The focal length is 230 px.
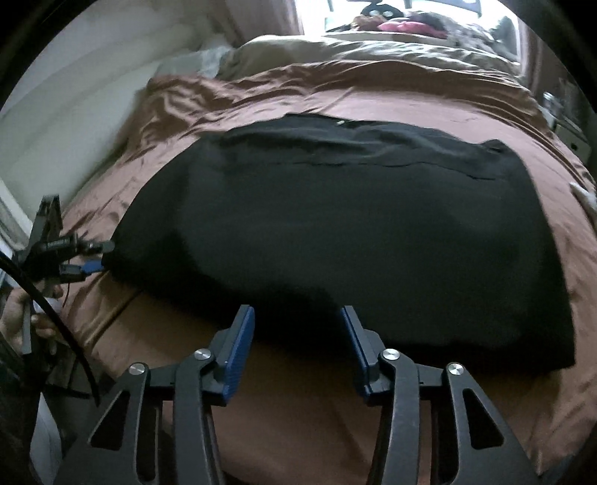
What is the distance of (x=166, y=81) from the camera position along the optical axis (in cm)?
82.3

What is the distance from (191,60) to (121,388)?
1.487 meters

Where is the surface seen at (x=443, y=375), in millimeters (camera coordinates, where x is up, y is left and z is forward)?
(-45, -55, 67)

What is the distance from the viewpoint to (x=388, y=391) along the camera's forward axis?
6.5 centimetres

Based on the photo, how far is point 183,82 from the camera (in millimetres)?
827

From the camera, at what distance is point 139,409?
48 mm

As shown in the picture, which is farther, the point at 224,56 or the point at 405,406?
the point at 224,56

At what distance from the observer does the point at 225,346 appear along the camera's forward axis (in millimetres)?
85

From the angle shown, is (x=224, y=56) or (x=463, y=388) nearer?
(x=463, y=388)

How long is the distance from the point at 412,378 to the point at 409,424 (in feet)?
0.063

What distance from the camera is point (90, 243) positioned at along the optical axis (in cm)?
27.0

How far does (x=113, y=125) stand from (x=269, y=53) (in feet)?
2.709

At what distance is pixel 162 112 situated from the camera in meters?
0.785

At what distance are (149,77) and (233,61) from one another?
1.532ft

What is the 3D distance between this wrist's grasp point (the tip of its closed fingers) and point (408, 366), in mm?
71

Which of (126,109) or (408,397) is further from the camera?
(126,109)

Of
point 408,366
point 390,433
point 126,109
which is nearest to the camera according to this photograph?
point 390,433

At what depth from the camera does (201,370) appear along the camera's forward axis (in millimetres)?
70

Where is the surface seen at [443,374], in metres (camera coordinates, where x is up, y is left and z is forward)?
(-0.045, -0.055, 0.067)

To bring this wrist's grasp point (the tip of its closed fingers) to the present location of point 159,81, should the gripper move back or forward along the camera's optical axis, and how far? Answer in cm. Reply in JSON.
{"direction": "forward", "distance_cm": 68.7}

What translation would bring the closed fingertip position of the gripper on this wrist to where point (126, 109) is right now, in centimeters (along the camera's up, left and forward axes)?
(71.8, 79.8, 62.9)

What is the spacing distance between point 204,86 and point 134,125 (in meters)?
0.387

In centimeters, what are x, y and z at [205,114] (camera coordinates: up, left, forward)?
(55.4, 35.7, 78.8)

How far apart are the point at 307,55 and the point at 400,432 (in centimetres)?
127.0

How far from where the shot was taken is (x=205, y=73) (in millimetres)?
900

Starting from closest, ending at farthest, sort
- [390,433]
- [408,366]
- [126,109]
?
1. [390,433]
2. [408,366]
3. [126,109]

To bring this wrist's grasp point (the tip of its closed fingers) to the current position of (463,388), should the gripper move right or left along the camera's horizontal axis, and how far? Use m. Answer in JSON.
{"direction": "right", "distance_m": 0.056}
